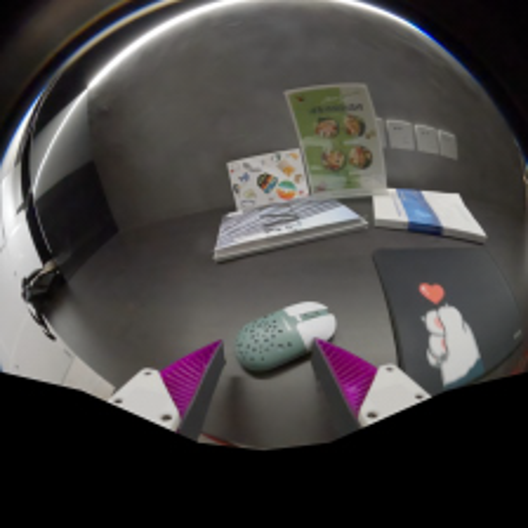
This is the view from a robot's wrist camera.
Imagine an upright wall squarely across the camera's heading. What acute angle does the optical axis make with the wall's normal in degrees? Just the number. 33
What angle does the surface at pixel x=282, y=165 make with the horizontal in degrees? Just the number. 75
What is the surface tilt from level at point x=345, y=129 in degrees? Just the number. 89
